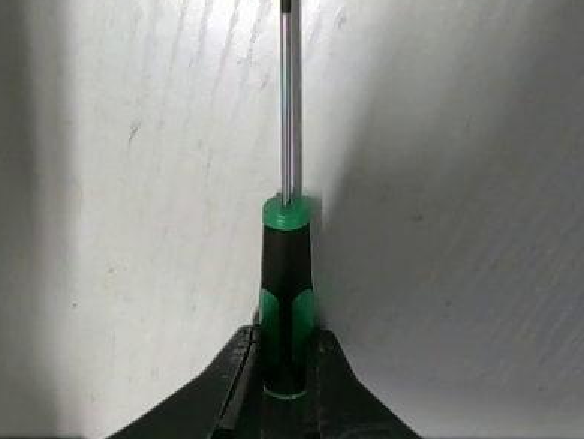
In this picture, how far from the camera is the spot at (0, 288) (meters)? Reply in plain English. Relative to the camera, the spot at (0, 288) sits at a depth of 0.166 meters.
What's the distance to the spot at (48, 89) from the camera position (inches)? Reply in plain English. The spot at (48, 89) lies at roughly 5.1 inches from the camera.
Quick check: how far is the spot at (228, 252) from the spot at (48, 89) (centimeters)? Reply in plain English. The 3D distance between the spot at (228, 252) and the spot at (48, 89) comes to 5.2 centimeters.
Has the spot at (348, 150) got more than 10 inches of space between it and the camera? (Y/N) N
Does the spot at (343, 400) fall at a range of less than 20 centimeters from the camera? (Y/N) Y
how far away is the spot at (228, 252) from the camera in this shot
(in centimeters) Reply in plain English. From the lens, the spot at (228, 252) is about 14.1 centimeters away.
